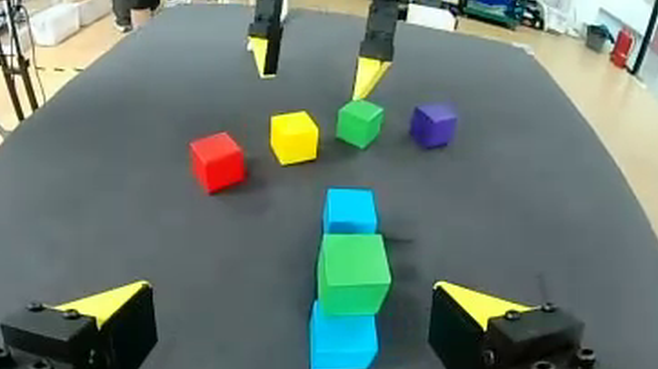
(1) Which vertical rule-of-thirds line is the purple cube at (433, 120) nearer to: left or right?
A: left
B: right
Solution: B
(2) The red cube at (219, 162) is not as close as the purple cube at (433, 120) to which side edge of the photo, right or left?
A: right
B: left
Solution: A
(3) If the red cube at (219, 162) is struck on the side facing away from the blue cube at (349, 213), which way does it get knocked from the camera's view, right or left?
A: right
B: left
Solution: A
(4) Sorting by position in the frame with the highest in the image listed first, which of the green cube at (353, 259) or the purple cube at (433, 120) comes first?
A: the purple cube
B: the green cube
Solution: A
